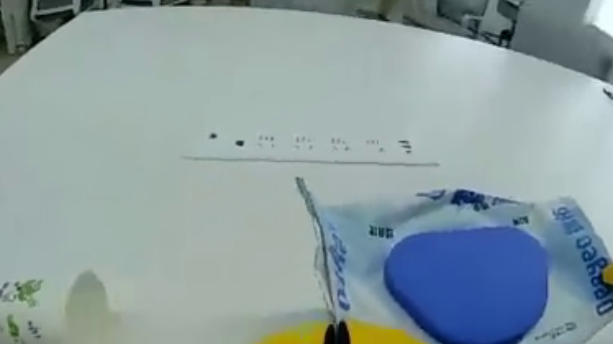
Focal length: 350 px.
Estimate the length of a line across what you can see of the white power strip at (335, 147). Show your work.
Actual span ≈ 27.1 cm
Endpoints: (192, 144), (423, 150)
Span in pixels = sqrt((423 - 192)^2 + (150 - 144)^2) = 231 px
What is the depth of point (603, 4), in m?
1.783
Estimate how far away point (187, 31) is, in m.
0.609
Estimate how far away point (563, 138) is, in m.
0.552
